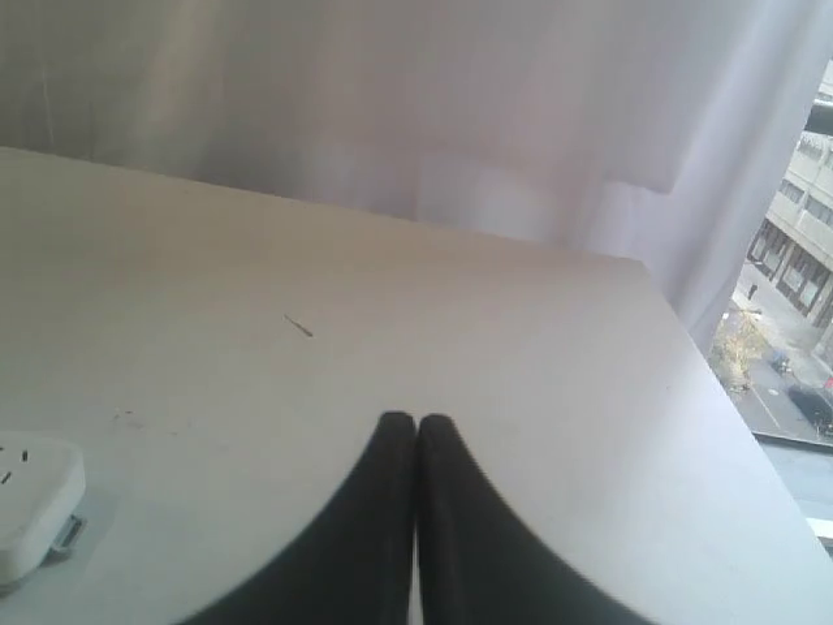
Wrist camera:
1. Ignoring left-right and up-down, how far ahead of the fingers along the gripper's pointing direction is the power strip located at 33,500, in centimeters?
About 12.6cm.
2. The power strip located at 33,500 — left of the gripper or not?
Yep.
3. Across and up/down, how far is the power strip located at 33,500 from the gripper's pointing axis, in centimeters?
Left: 16.0cm, then down: 11.2cm.
